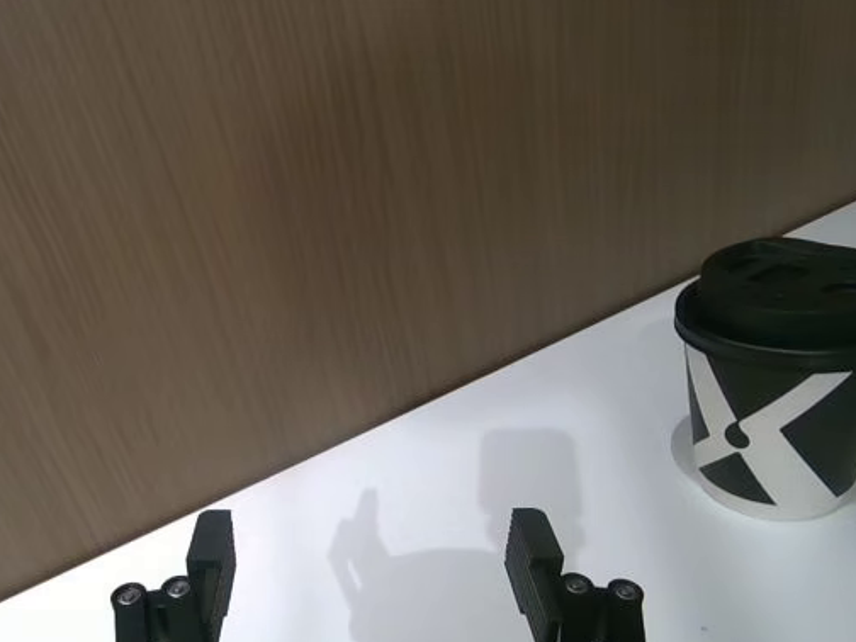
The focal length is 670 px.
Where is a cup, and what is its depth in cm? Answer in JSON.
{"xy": [783, 320], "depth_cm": 24.8}
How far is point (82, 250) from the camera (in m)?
0.317
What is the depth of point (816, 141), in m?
0.534
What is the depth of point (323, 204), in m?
0.363
